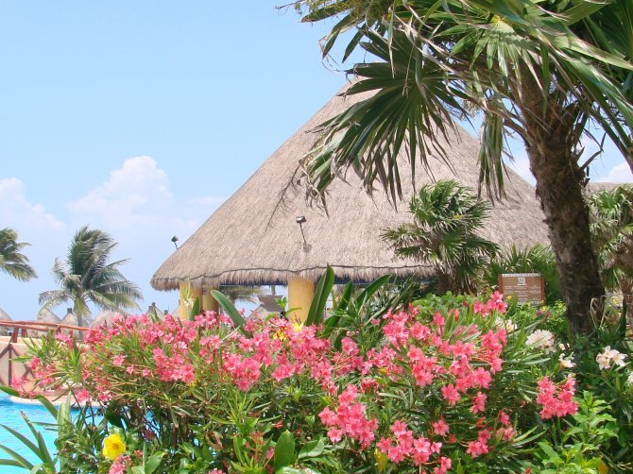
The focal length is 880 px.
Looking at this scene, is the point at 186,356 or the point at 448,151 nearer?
the point at 186,356

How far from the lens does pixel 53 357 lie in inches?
135

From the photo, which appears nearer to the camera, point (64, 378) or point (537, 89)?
point (64, 378)

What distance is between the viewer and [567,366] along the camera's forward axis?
3277mm

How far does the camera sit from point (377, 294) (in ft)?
13.6

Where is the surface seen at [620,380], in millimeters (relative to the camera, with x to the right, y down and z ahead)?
(1158, 549, 3357)

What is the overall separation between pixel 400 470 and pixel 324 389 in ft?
1.22

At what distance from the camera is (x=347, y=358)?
10.5ft

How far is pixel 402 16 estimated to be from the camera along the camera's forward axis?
4.86 meters

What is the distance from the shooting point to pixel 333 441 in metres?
2.80

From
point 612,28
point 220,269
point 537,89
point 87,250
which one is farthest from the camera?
point 87,250

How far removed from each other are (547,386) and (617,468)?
535 millimetres

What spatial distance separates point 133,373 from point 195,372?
32 centimetres

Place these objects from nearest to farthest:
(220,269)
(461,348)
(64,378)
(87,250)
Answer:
(461,348) < (64,378) < (220,269) < (87,250)

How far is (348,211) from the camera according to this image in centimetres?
1794

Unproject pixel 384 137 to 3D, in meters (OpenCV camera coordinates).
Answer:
(0.42, -0.61, 5.37)

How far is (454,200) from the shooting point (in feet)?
46.8

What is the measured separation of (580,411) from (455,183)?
1099 cm

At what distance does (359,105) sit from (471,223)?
937 cm

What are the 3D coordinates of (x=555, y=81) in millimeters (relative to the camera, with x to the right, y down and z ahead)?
(1255, -817, 4630)

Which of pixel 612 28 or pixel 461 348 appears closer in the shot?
pixel 461 348

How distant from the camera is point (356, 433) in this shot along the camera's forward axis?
104 inches

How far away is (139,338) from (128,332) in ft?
0.27
